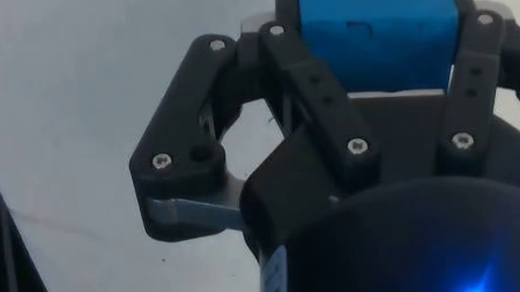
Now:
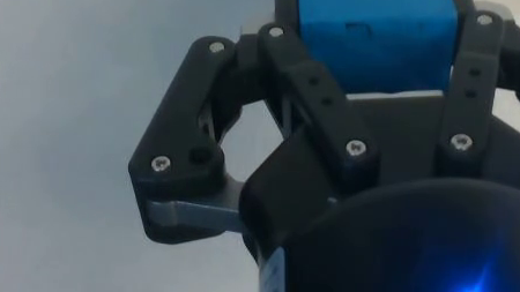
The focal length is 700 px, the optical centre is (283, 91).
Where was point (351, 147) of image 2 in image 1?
moved
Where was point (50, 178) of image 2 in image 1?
out of view
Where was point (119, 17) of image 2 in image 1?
out of view
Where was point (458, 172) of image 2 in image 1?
on the gripper
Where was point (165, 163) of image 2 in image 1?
moved
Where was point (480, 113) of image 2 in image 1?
on the gripper
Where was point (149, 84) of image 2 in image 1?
out of view
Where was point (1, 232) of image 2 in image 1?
out of view
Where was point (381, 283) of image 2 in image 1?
on the gripper
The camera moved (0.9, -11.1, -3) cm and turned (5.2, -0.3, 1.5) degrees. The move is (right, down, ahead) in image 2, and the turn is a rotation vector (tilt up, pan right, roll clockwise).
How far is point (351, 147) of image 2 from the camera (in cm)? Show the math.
Same point in image 1: it moved, so can't triangulate
Depth ~ 13.8 cm
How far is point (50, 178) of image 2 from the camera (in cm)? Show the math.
Same point in image 1: out of view, so can't triangulate
Depth ~ 44.7 cm
